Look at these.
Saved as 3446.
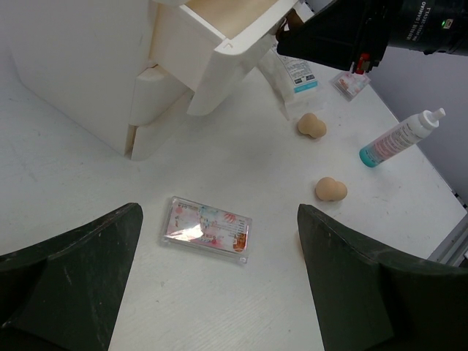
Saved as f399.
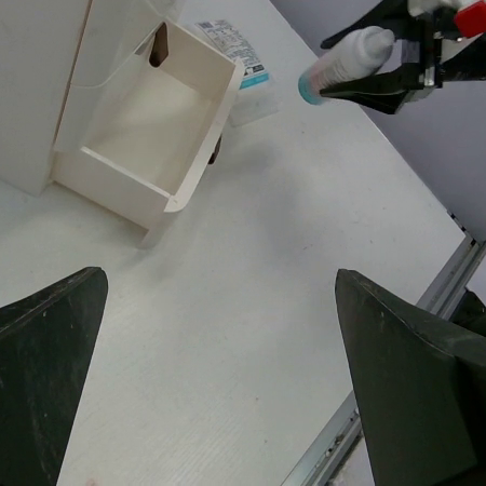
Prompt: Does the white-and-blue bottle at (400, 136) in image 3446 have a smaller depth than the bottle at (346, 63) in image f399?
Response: nope

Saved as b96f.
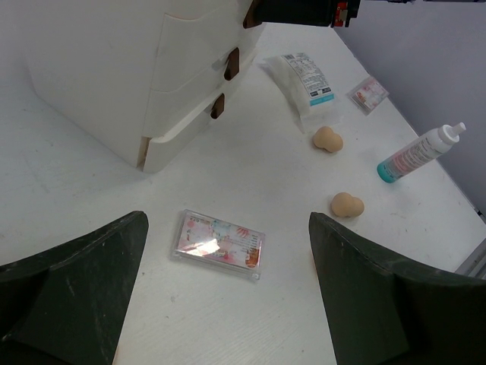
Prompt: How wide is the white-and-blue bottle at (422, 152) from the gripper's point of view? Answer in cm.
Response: 4.2

